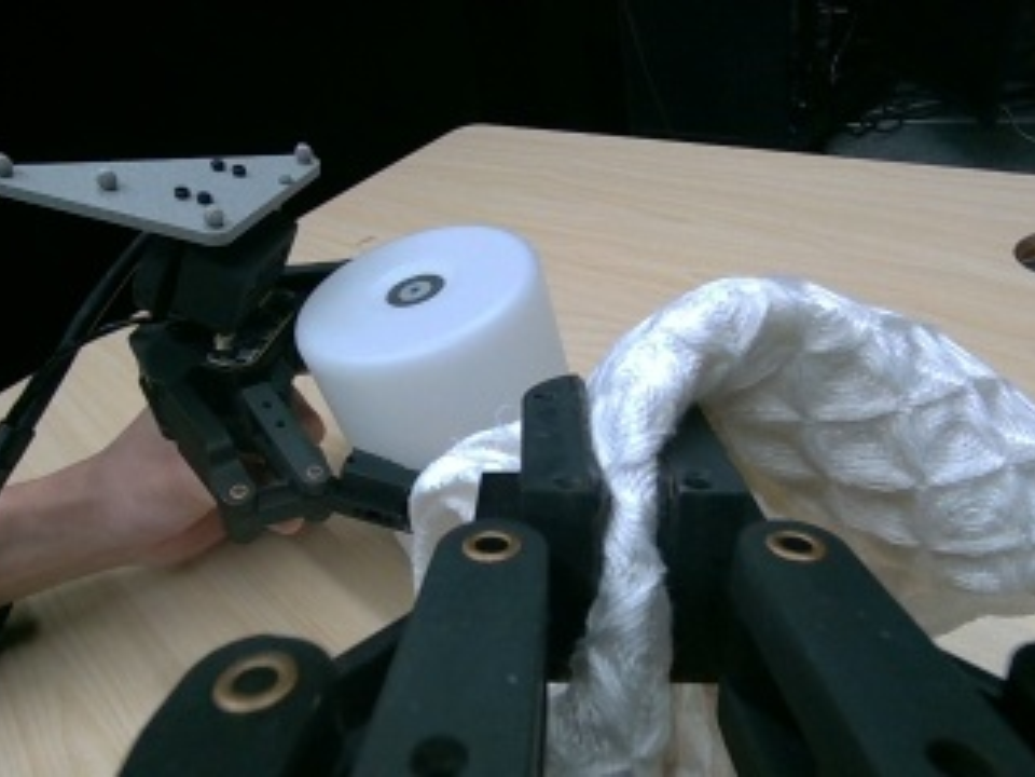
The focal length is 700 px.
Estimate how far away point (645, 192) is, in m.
0.515
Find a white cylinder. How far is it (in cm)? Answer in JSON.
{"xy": [428, 331], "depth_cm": 20.1}
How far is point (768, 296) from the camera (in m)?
0.094
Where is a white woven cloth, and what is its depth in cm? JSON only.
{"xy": [884, 438], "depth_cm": 10.0}
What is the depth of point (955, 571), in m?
0.105
